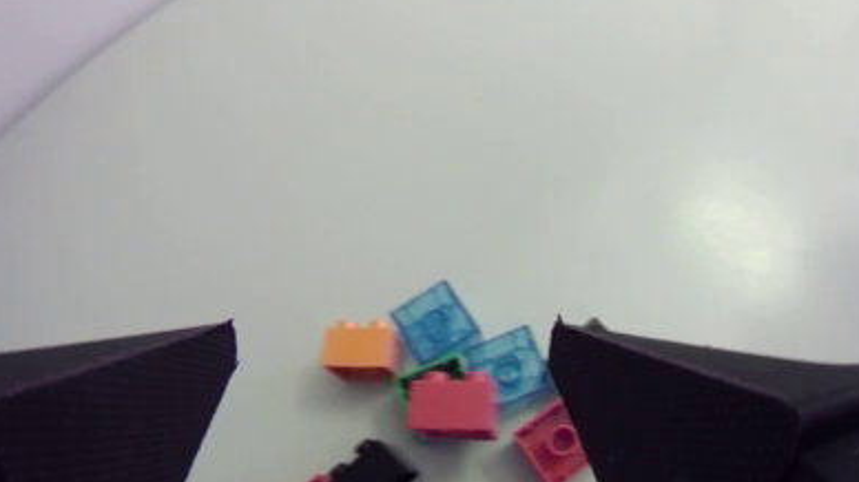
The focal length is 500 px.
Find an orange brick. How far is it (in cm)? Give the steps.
Pixel: (361, 348)
Edges: (319, 349), (399, 349)
Size in the image = 399 - 319 = 80 px
True size ~ 3.7 cm
Distance = focal length * true size / size in the image = 500 * 3.7 / 80 = 23.1 cm
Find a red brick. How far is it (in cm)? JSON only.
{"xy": [454, 405], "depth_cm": 17.2}
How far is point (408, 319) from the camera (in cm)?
23.5
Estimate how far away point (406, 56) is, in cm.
36.7
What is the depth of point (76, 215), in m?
0.375
